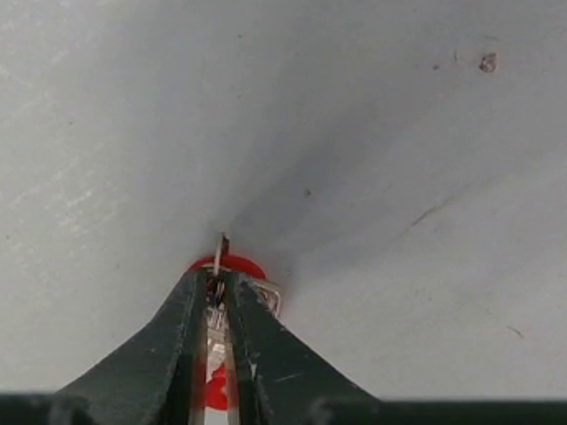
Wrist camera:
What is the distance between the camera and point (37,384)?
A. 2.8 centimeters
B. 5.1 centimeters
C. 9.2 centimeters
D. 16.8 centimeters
D

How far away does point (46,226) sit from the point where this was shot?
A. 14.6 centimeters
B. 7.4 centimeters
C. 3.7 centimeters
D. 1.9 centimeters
A

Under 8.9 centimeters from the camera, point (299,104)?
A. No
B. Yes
A

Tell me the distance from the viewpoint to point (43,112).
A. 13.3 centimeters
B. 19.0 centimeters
A

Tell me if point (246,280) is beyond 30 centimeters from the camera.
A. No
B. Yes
A

